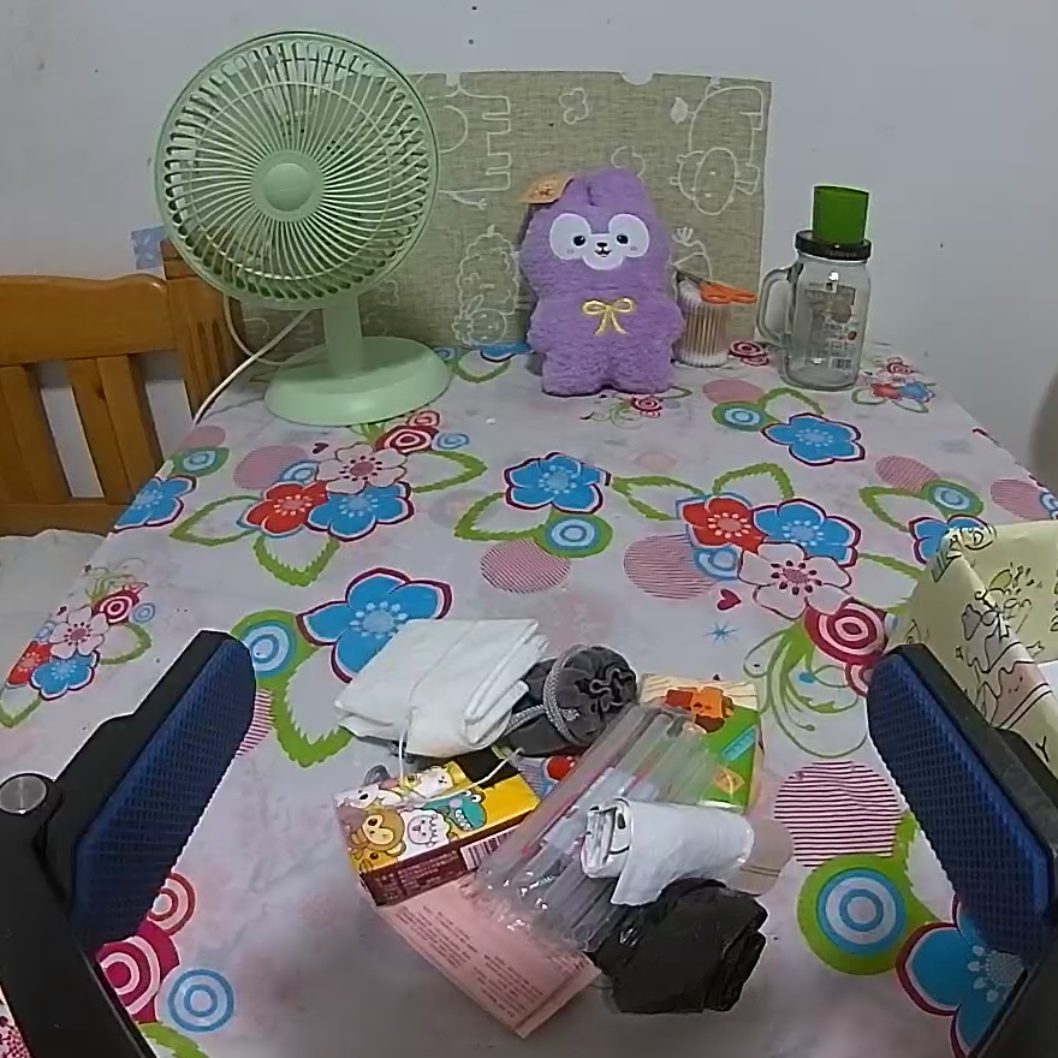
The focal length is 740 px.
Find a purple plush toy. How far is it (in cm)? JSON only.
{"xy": [606, 321], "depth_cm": 63.4}
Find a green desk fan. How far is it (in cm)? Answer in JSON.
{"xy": [298, 148], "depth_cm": 46.7}
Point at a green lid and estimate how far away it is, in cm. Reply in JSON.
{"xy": [839, 213], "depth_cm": 60.2}
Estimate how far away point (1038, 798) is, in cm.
6.4
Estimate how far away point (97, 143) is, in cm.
64.6
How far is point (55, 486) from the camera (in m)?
0.797
